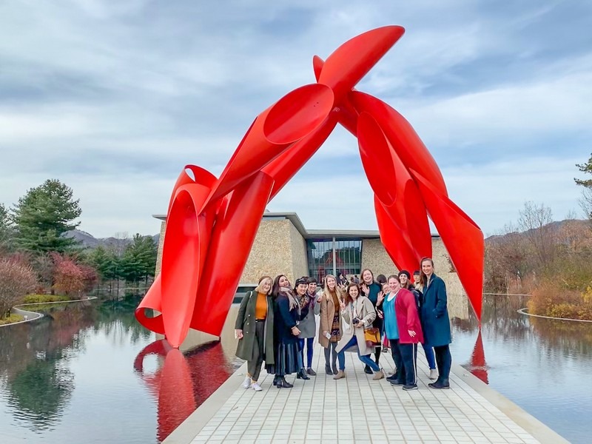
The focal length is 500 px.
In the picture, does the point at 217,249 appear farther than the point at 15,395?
Yes

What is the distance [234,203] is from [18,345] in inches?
258

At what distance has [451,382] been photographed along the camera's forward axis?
20.8ft

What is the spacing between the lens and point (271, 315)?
6062 mm

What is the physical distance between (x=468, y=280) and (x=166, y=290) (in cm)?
521

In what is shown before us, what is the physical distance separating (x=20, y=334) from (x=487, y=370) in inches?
472

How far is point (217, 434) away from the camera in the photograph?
4.30 meters

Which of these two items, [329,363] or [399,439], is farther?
[329,363]

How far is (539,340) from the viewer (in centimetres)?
1091

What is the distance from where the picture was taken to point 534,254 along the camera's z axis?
3428 cm

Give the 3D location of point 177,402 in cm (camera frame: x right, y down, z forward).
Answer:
(-140, 213, 593)

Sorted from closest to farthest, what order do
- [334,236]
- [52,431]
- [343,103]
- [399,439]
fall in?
[399,439] → [52,431] → [343,103] → [334,236]

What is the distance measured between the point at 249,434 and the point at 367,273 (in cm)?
331

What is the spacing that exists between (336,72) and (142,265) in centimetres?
4322

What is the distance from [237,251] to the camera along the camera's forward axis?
27.8 ft

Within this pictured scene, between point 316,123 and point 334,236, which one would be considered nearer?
point 316,123

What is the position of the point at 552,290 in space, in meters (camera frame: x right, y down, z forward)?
(8.58, 2.29, 16.77)

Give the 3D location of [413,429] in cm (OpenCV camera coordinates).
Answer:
(102, 181, 436)

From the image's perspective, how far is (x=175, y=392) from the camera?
643 centimetres

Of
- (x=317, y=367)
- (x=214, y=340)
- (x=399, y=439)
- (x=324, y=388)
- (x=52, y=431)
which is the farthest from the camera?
(x=214, y=340)

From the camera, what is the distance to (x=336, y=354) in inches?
270

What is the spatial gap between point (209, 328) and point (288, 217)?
2515cm

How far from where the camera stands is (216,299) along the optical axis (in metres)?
8.30
